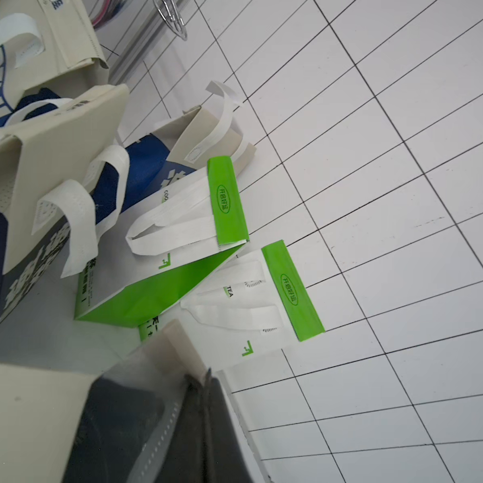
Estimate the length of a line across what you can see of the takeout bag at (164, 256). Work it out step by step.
Actual span ≈ 13.2 cm
Edge pixels: (131, 206), (188, 291)
Span in pixels = sqrt((188 - 131)^2 + (291 - 206)^2) = 102 px
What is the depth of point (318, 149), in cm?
45.8
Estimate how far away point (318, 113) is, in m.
0.455
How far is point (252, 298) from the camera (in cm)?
34.5
